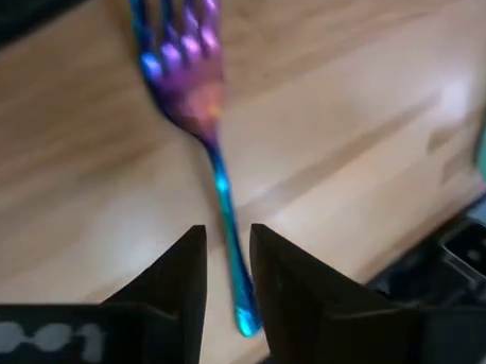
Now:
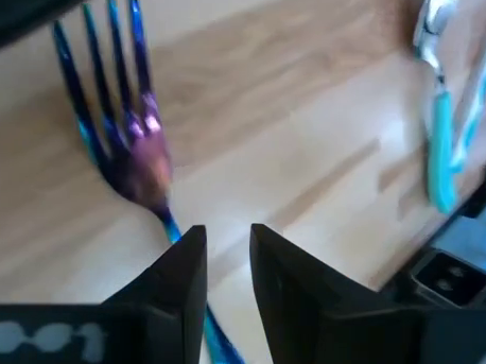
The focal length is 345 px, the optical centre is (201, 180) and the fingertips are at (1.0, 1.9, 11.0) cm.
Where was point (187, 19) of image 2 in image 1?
out of view
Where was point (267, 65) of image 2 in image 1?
out of view
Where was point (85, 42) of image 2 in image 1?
out of view
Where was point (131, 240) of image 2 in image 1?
[177, 168]
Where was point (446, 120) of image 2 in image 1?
out of view
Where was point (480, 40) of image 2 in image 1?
out of view
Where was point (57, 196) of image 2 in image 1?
[103, 111]
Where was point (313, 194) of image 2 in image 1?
[358, 147]
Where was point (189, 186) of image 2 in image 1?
[239, 119]
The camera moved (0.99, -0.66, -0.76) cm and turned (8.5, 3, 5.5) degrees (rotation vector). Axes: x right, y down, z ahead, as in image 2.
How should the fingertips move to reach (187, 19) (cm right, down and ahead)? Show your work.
In image 1: out of view, so can't triangulate
Estimated depth: about 11.0 cm
Right of the camera = (x - centre x) * depth / focal length = (187 - 201) * 11.0 / 345 = -0.4 cm
Down from the camera = (y - centre y) * depth / focal length = (19 - 180) * 11.0 / 345 = -5.1 cm
Offset = (right, down, depth) - fingertips = (-0.4, -5.1, 11.0) - (1.0, 1.9, 11.0) = (-1.4, -7.0, 0.0) cm
Is that point where the fingertips would close? no
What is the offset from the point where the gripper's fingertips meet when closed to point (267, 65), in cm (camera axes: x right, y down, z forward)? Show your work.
In image 1: out of view, so can't triangulate
Estimated depth: about 13.5 cm
Right of the camera = (x - centre x) * depth / focal length = (267 - 201) * 13.5 / 345 = 2.6 cm
Down from the camera = (y - centre y) * depth / focal length = (65 - 180) * 13.5 / 345 = -4.5 cm
Offset = (right, down, depth) - fingertips = (2.6, -4.5, 13.5) - (1.0, 1.9, 11.0) = (1.6, -6.4, 2.5) cm
Is that point where the fingertips would close? no
